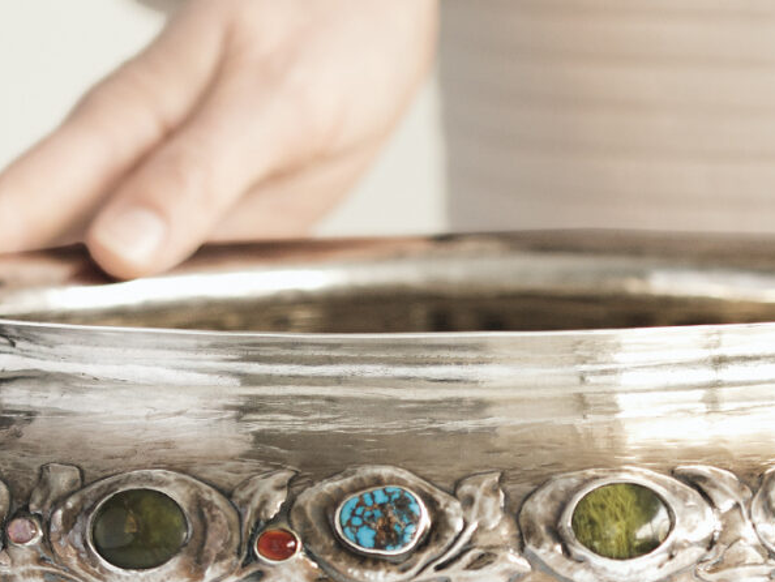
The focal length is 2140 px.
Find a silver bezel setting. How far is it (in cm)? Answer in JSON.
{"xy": [606, 569], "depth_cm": 42.7}
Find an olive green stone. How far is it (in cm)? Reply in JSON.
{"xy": [621, 520], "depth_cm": 42.8}
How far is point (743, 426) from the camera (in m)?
0.447
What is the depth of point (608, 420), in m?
0.441
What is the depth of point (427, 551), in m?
0.426
